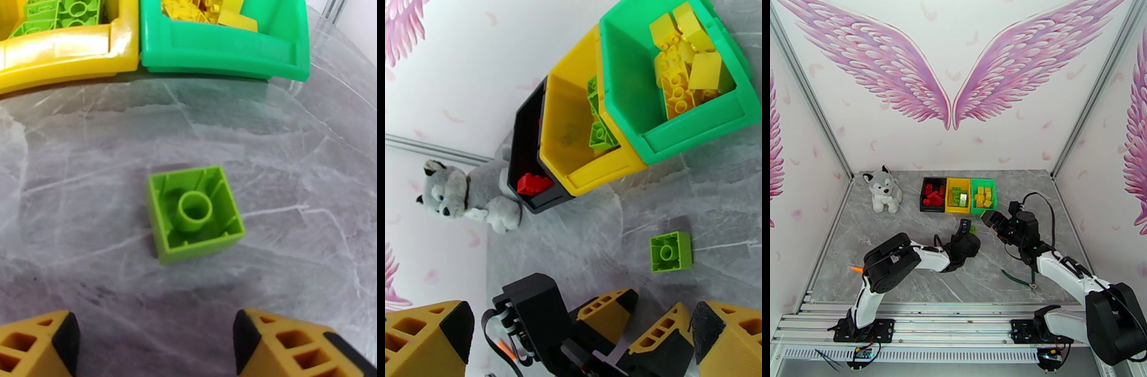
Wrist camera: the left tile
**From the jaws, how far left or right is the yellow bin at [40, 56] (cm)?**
6.3 left

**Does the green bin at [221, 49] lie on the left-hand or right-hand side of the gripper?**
right

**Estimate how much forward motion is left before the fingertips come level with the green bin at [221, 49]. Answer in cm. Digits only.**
9.4

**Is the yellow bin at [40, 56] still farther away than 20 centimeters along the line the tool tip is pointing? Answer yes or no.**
No

